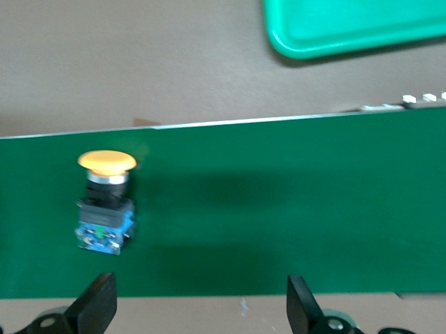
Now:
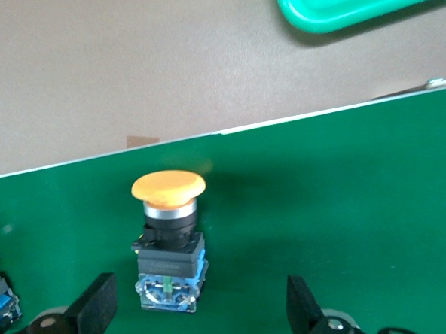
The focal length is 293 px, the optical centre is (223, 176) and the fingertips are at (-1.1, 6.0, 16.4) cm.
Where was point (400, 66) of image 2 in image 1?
[353, 92]
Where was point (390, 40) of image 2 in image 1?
[349, 72]
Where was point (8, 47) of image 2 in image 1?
[44, 31]
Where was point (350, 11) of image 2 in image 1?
[323, 46]
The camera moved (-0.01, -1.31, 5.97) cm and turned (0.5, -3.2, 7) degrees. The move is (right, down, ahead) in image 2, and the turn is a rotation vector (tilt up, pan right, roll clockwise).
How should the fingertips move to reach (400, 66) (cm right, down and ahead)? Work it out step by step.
In image 1: (353, 92)
Lens distortion: small
Without the rotation = (353, 92) rotated by (-0.5, 3.2, -7) degrees = (361, 76)
Disparity in x = 361 - 400 = -39 px
Pixels from centre = 361 - 223 = 138 px
Depth = (focal length * move right - pixels from centre * move ahead) / disparity = (293 * (-0.01) - 138 * 5.97) / (-39) = (-2.93 - 823.86) / (-39) = -826.79 / (-39) = 21.2 cm
Right of the camera ≈ 13.0 cm
Down from the camera ≈ -8.1 cm
Offset = (right, down, depth) - fingertips = (13.0, -8.1, 21.2) - (-1.1, 6.0, 16.4) = (14.1, -14.1, 4.8) cm
Between the fingers? no
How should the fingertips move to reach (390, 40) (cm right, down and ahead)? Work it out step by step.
In image 1: (349, 72)
Lens distortion: small
Without the rotation = (349, 72) rotated by (-0.5, 3.2, -7) degrees = (354, 56)
Disparity in x = 354 - 390 = -36 px
Pixels from centre = 354 - 223 = 131 px
Depth = (focal length * move right - pixels from centre * move ahead) / disparity = (293 * (-0.01) - 131 * 5.97) / (-36) = (-2.93 - 782.07) / (-36) = -785 / (-36) = 21.8 cm
Right of the camera ≈ 12.6 cm
Down from the camera ≈ -10.3 cm
Offset = (right, down, depth) - fingertips = (12.6, -10.3, 21.8) - (-1.1, 6.0, 16.4) = (13.7, -16.3, 5.4) cm
Between the fingers? no
